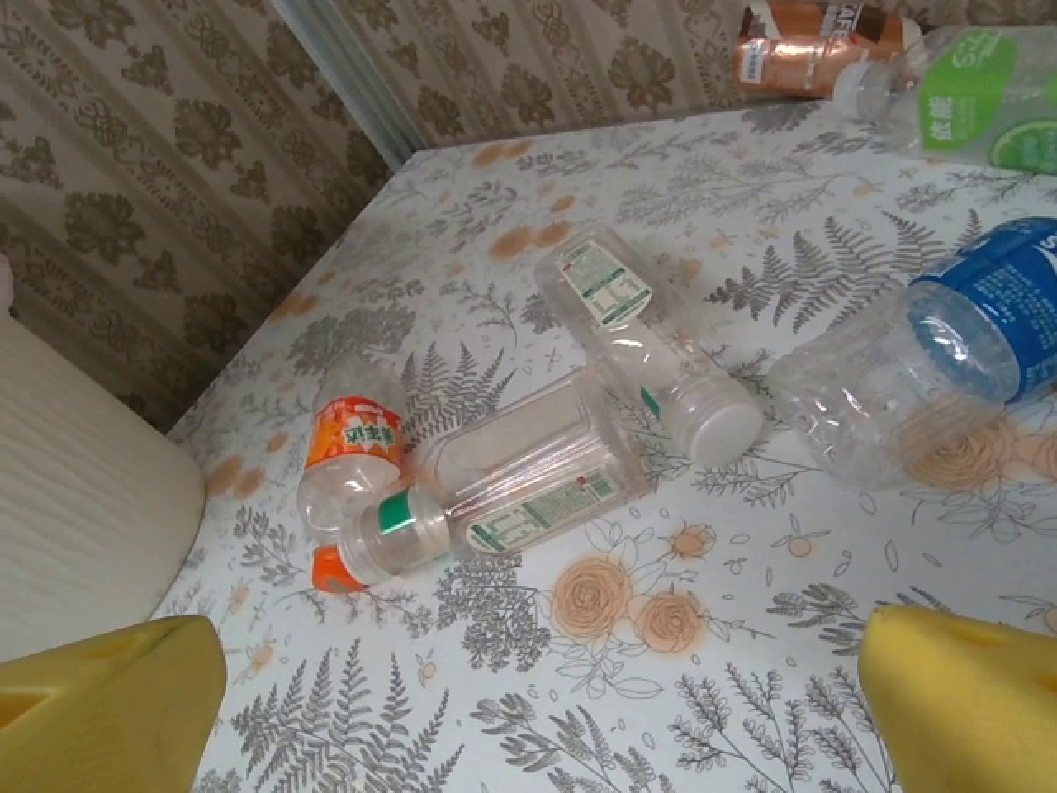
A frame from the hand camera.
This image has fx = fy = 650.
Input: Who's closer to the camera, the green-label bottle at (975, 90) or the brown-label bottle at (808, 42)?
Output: The green-label bottle
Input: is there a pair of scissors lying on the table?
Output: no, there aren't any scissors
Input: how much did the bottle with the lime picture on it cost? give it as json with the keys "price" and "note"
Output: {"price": null, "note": "can't tell the price from a photo"}
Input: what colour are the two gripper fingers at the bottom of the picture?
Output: they're yellow.
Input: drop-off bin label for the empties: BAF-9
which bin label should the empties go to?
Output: the empties should go to the bin labelled BAF-9.
